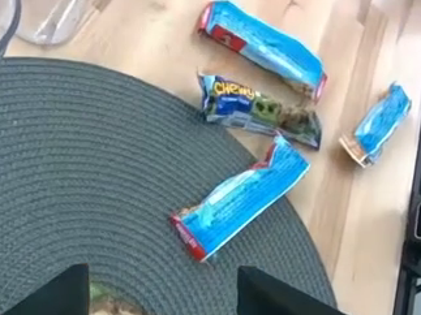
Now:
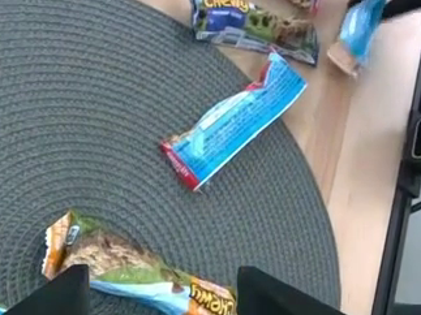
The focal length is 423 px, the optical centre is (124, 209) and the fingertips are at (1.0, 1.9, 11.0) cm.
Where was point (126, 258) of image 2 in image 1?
out of view
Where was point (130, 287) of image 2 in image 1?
out of view
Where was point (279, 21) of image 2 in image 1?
[283, 108]
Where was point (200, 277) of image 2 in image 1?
out of view
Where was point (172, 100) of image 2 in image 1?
[183, 176]
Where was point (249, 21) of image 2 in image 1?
[255, 107]
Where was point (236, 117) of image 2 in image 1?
[243, 194]
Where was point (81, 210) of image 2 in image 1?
[92, 276]
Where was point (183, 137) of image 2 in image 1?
[192, 210]
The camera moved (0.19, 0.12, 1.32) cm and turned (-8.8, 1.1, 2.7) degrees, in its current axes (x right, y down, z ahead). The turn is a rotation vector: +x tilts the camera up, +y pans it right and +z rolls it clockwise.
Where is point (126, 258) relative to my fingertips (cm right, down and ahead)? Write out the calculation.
Same point in image 1: out of view, so can't triangulate
Estimated depth ≈ 21.7 cm
Right of the camera = (x − centre x) × depth / focal length = (126 − 124) × 21.7 / 423 = 0.1 cm
Down from the camera = (y − centre y) × depth / focal length = (258 − 209) × 21.7 / 423 = 2.5 cm
Offset = (right, down, depth) − fingertips = (0.1, 2.5, 21.7) − (1.0, 1.9, 11.0) = (-0.9, 0.6, 10.7) cm
Would closing now pinch that exact spot? no
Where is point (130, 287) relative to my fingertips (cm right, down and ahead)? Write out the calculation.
Same point in image 1: out of view, so can't triangulate
Estimated depth ≈ 21.4 cm
Right of the camera = (x − centre x) × depth / focal length = (130 − 124) × 21.4 / 423 = 0.3 cm
Down from the camera = (y − centre y) × depth / focal length = (287 − 209) × 21.4 / 423 = 3.9 cm
Offset = (right, down, depth) − fingertips = (0.3, 3.9, 21.4) − (1.0, 1.9, 11.0) = (-0.7, 2.0, 10.4) cm
Would closing now pinch that exact spot? no
